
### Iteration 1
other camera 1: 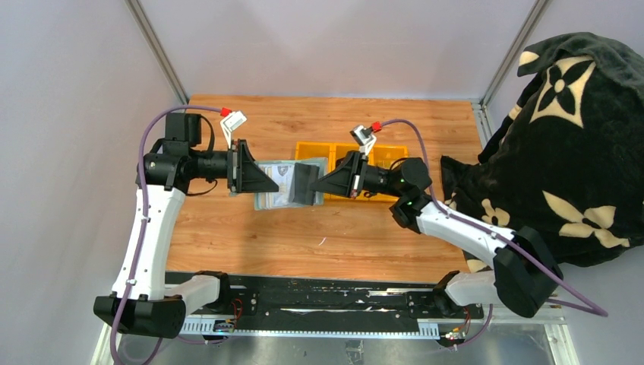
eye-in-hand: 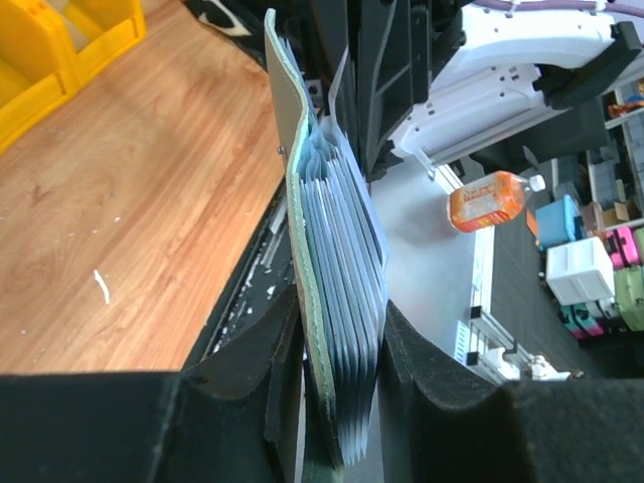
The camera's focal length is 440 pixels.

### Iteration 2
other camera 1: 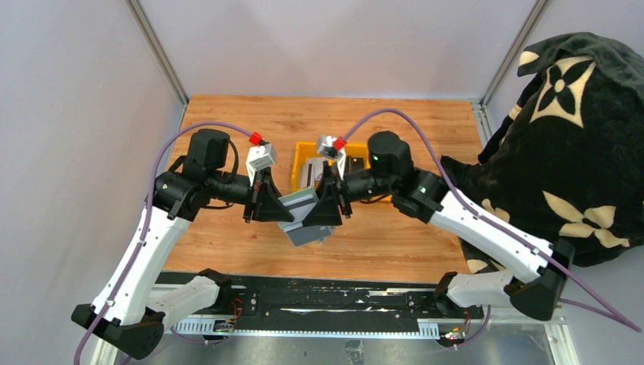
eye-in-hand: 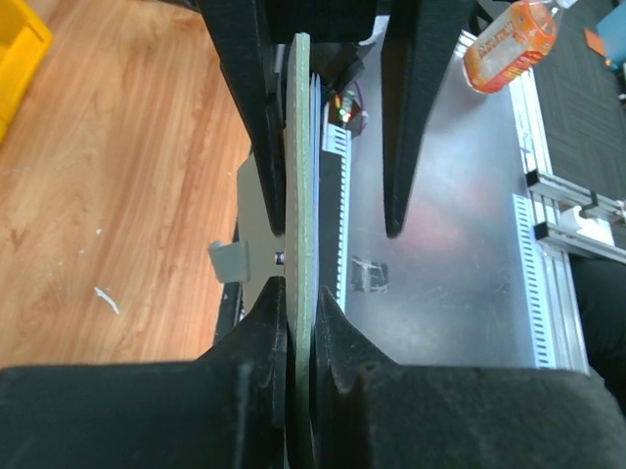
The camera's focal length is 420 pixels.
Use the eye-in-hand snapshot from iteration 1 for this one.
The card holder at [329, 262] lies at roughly 0.11 m from the camera.
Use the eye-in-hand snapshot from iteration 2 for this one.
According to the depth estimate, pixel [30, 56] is 0.42 m from the camera.
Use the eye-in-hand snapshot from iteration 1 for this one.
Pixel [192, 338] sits 0.47 m from the camera.
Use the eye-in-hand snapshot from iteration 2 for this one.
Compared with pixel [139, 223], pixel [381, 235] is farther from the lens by 0.14 m.
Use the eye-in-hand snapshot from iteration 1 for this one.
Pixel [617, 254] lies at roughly 3.98 m from the camera.
